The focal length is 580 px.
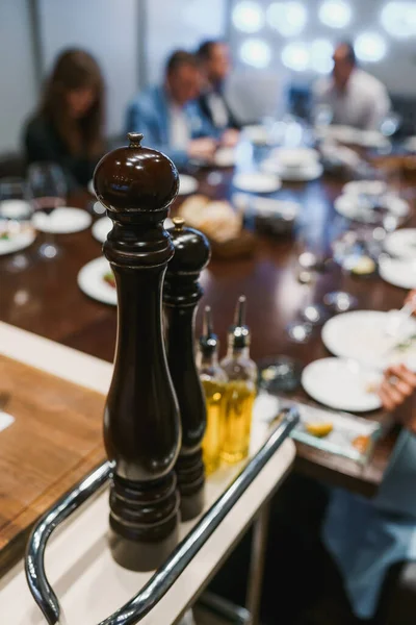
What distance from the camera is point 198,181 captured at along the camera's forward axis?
8.07ft

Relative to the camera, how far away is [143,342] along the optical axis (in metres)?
0.52

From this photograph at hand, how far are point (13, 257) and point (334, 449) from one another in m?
1.07

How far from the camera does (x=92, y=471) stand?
24.0 inches

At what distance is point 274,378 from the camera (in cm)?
113

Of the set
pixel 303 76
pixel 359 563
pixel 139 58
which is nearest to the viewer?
pixel 359 563

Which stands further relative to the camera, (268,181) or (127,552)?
(268,181)

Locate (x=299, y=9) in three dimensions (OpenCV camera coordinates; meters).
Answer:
(0.97, -3.21, 6.16)

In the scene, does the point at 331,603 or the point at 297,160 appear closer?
the point at 331,603

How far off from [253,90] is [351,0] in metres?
1.64

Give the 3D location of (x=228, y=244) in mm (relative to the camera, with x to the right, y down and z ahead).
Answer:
(59, -198, 1688)

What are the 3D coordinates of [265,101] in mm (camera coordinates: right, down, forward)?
(529, -1931, 5320)

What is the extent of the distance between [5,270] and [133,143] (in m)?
1.14

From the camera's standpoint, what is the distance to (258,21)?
6.44m

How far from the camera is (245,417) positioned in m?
0.73

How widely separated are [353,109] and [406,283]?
3146 mm

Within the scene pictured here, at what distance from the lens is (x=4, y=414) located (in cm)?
74

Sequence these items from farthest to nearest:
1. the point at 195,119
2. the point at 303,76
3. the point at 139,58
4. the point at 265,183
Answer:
1. the point at 303,76
2. the point at 139,58
3. the point at 195,119
4. the point at 265,183

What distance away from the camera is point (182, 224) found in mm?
587

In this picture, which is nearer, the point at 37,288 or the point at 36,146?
the point at 37,288

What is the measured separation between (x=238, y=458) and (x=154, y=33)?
5576mm

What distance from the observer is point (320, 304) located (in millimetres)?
1481

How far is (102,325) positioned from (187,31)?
5.53m
